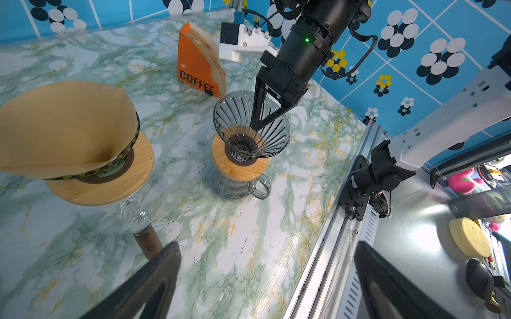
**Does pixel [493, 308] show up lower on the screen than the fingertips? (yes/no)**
Yes.

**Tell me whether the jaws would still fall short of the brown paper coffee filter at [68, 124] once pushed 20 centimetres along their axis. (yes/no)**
no

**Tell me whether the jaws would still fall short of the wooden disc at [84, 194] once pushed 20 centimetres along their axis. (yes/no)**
no

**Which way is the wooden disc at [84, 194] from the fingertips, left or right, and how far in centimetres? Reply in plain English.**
Looks like 19.2 centimetres to the left.

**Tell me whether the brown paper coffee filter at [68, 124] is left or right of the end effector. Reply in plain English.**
The answer is left.

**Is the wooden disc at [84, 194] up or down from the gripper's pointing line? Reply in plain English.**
It's down in the gripper's frame.

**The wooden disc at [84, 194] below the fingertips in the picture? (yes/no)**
No.

